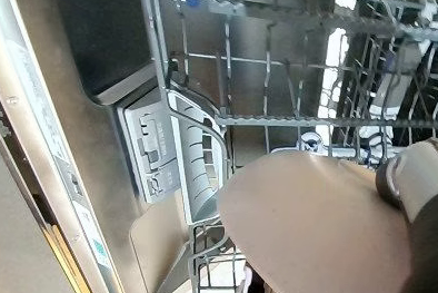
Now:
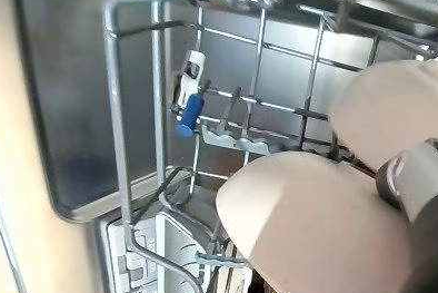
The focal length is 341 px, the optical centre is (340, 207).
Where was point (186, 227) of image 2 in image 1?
[194, 101]
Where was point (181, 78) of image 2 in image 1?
out of view
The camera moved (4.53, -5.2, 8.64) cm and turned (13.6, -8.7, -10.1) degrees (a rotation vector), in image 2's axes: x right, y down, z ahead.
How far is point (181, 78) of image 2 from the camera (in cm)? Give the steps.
Match in image 1: out of view, so can't triangulate
Depth ≈ 21.3 cm
